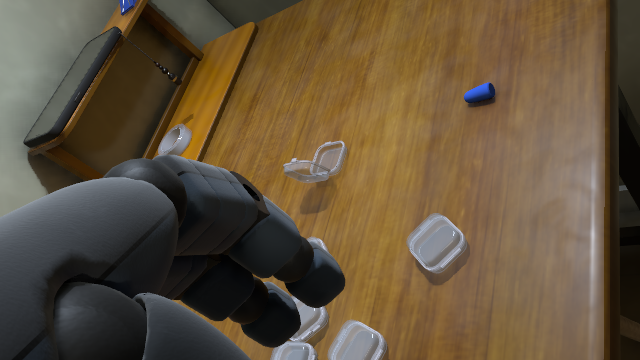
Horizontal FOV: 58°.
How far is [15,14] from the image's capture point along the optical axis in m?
0.71

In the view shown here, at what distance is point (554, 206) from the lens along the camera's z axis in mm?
369

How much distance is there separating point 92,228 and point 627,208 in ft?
3.99

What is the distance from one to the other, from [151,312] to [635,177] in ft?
2.79

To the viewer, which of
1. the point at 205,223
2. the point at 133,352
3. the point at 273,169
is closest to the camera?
the point at 133,352

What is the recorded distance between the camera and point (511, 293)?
1.163ft

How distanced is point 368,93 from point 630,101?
55.1 centimetres

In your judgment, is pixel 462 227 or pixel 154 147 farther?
pixel 154 147

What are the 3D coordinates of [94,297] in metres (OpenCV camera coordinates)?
(-0.028, 0.014, 0.071)

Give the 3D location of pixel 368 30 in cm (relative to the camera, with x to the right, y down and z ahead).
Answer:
(5.3, -16.5, 63.5)

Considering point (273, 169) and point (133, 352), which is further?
point (273, 169)

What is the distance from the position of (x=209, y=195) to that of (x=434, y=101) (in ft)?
1.31

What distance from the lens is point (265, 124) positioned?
0.67 m

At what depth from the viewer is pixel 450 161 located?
0.45 meters

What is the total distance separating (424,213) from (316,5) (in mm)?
415

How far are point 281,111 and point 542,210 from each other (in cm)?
35.6

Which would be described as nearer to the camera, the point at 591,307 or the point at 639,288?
the point at 591,307

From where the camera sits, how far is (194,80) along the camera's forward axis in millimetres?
857

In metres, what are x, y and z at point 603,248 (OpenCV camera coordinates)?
(0.165, 0.040, 0.335)

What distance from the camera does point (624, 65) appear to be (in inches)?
33.27

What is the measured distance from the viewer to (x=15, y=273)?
0.07 metres

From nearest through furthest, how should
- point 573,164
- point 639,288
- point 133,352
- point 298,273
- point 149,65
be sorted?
point 133,352, point 298,273, point 573,164, point 149,65, point 639,288

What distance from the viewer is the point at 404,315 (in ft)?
1.30
